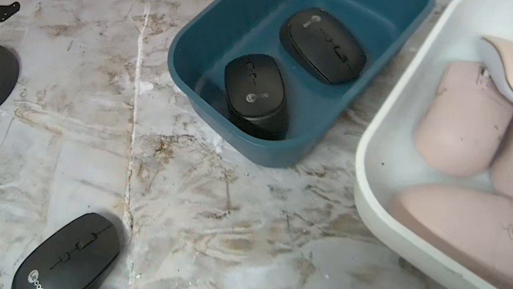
Query: For moving the pink mice at pixel (460,132) to the black mouse at pixel (321,45), state the direction in the image: up or down.
Result: Up
Query: Keeping the black mouse at pixel (321,45) where it is, which way must the pink mice at pixel (460,132) be moved to reach it, right or left?
Result: Left
